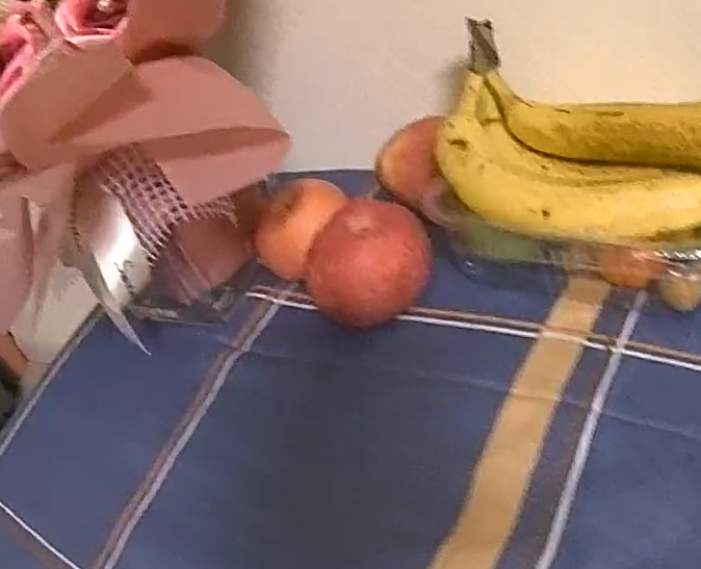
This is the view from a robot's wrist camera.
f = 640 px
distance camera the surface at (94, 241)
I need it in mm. 358 millimetres
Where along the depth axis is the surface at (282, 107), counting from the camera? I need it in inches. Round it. 21 inches
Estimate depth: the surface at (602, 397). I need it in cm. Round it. 30 centimetres
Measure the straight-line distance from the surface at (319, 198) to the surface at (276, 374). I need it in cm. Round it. 12 centimetres
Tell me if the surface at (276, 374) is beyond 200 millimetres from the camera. yep
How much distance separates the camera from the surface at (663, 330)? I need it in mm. 320 millimetres
